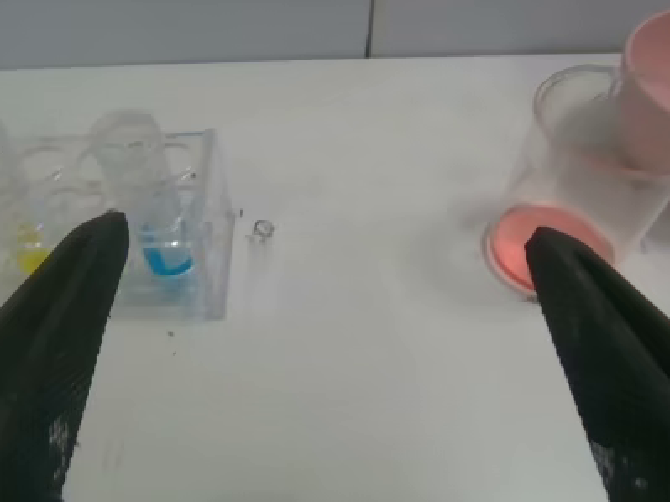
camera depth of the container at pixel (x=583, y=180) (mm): 268
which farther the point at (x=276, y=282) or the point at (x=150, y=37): point at (x=150, y=37)
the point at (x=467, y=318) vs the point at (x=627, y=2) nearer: point at (x=467, y=318)
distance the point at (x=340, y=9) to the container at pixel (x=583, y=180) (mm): 261
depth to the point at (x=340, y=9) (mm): 441
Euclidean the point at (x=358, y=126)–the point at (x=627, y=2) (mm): 234
